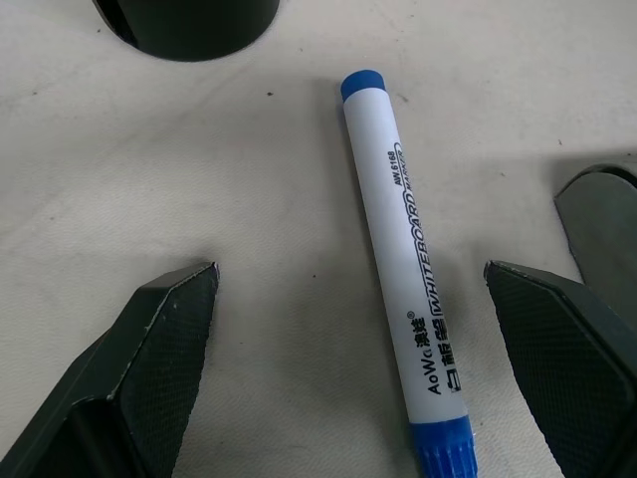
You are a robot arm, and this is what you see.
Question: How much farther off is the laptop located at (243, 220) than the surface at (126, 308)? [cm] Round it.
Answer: I can't tell, because I don't see any laptop.

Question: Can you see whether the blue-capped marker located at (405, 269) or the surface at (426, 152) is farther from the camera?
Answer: The surface at (426, 152).

